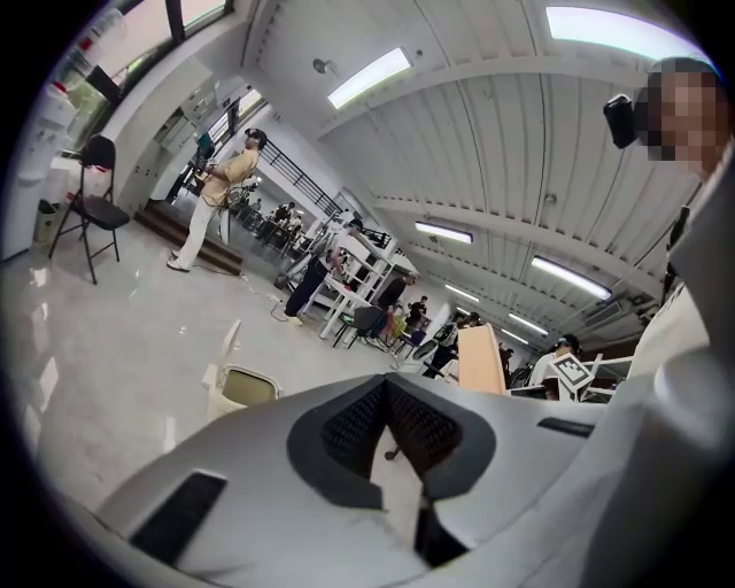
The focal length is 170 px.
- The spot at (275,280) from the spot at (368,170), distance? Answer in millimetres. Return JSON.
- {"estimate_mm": 2751}
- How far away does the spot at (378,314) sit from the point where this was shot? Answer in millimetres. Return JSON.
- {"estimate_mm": 2391}
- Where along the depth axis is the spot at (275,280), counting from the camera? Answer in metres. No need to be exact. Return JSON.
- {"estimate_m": 2.99}
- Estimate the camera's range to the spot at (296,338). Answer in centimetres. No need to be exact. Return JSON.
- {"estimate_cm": 179}
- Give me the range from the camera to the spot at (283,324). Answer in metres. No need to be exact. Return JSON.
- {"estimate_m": 1.86}
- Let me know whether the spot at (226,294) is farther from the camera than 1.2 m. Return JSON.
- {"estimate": true}
